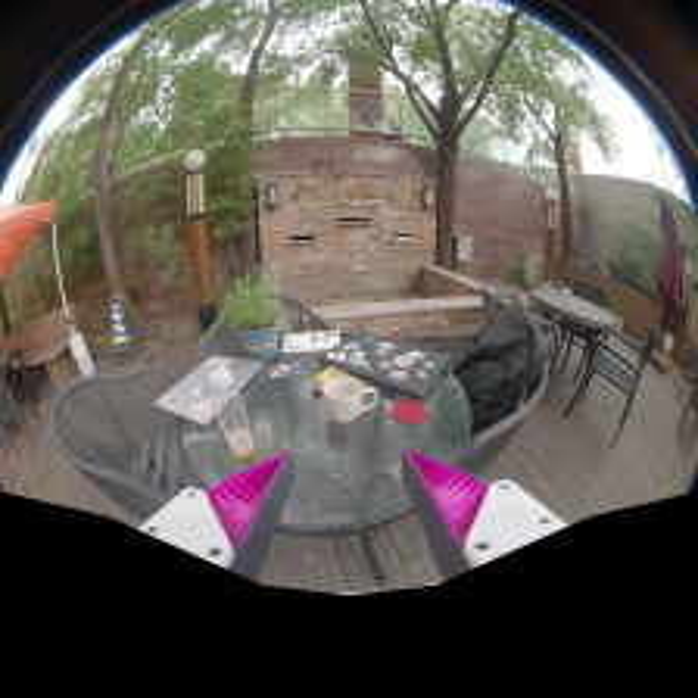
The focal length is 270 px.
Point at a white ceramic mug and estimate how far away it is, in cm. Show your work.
Pixel: (350, 406)
Edges: (350, 378), (350, 422)
Size in the image = 422 − 378 = 44 px
Actual size ≈ 10.6 cm
Depth = focal length × actual size ÷ size in the image = 270 × 10.6 ÷ 44 = 65.0 cm
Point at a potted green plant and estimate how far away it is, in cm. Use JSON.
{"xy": [250, 306], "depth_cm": 87.2}
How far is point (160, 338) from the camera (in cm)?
288.9
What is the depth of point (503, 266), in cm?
407.2
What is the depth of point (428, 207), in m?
3.488
